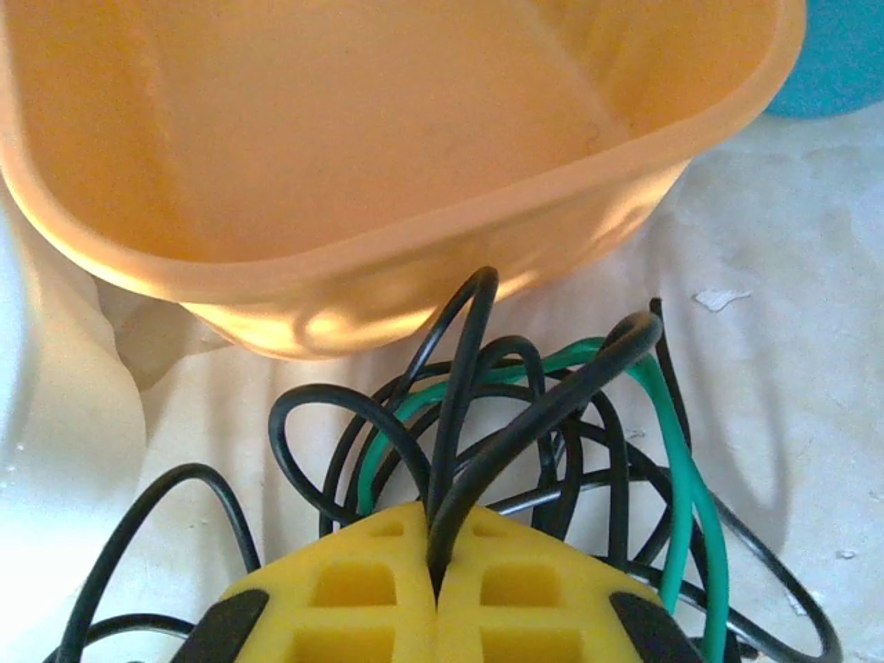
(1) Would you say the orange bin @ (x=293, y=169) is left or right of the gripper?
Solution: Left
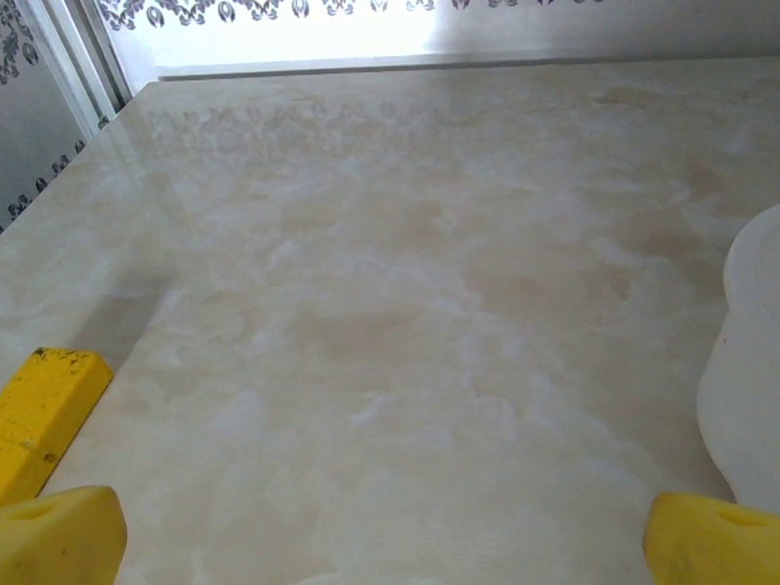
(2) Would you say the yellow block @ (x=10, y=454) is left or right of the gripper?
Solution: Left
